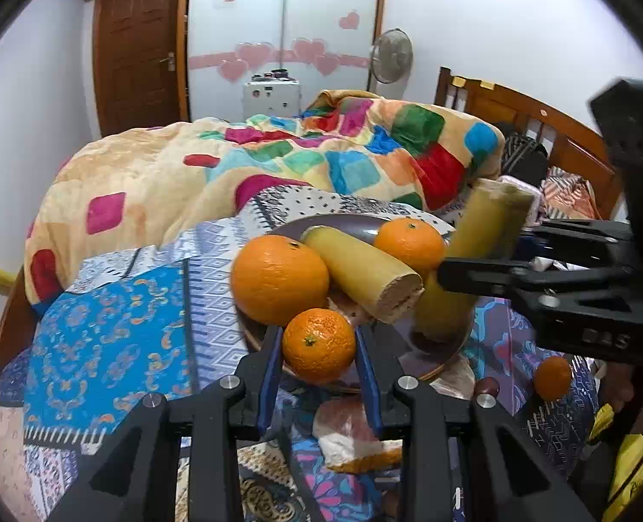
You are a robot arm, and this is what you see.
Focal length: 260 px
> What's the length of the vector from point (107, 165) to point (505, 170) (centimetres)? Number only.
127.1
> in the picture how much farther away point (169, 109) is than point (319, 100)
Answer in centimetres. Number only.
82.5
> What's the distance between point (169, 109) and point (94, 230) (centimetres)? Number only.
216.7
> Would you say point (131, 139) or point (262, 308) is farther from the camera?
point (131, 139)
> For point (107, 165) and point (505, 170), whose distance to the camera is larger?
point (505, 170)
